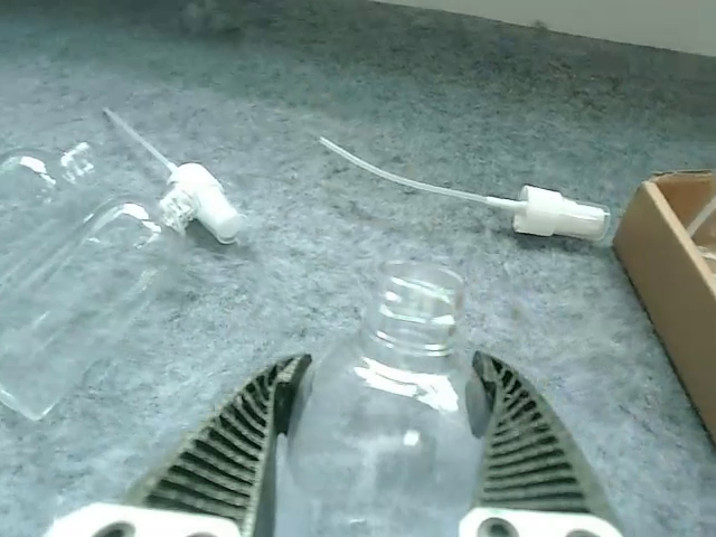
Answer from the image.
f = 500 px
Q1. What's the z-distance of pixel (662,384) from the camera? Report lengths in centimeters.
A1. I'd estimate 20.7 cm.

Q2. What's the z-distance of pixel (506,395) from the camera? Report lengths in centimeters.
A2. I'd estimate 10.6 cm.

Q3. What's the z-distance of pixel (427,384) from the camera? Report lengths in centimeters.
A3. I'd estimate 10.7 cm.

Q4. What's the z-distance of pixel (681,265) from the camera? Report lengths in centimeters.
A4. I'd estimate 20.1 cm.

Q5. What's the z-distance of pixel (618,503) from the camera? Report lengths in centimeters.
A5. I'd estimate 17.7 cm.

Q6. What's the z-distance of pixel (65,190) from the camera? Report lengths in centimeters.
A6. I'd estimate 26.9 cm.

